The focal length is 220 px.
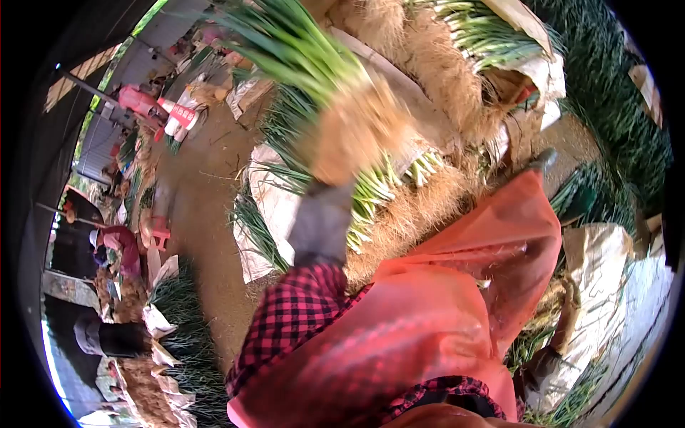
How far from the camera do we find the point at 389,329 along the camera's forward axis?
0.213 meters

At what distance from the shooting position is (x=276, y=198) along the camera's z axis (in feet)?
2.800

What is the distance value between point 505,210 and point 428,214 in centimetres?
21.2

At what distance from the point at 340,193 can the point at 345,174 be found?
29 millimetres

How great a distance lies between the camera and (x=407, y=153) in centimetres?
51.8

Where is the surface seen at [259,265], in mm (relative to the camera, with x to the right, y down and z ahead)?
(-475, 267, 1128)

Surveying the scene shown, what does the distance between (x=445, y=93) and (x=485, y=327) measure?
52.9 centimetres

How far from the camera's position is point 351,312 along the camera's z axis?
228mm

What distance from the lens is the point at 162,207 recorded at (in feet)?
6.850

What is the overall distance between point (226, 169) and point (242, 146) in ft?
0.737

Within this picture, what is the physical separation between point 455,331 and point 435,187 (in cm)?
34.0

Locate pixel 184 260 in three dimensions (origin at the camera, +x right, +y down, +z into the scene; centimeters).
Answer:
(-136.8, 37.0, 146.7)

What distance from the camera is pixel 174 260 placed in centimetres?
144.7

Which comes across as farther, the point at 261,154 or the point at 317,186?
the point at 261,154

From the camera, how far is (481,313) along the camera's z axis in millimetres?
298

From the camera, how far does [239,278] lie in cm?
118.2

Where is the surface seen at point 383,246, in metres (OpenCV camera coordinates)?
(0.095, 0.072, 0.534)

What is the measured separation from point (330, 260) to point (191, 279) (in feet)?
5.441

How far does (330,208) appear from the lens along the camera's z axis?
32.6 centimetres
